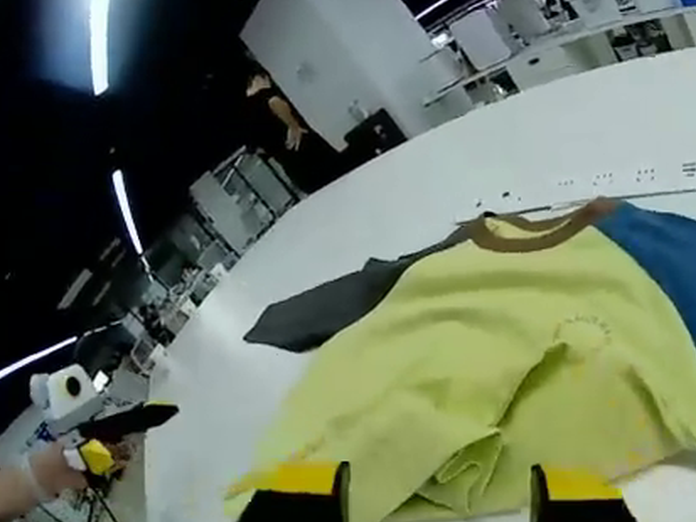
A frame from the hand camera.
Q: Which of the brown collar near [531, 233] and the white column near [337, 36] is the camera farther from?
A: the white column
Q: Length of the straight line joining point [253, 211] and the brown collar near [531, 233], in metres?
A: about 6.022 m
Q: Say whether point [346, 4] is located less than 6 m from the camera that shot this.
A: yes
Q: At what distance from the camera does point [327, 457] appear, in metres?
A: about 0.206 m
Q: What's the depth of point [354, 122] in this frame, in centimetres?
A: about 295.7 cm
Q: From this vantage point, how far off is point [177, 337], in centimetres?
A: about 149.9 cm
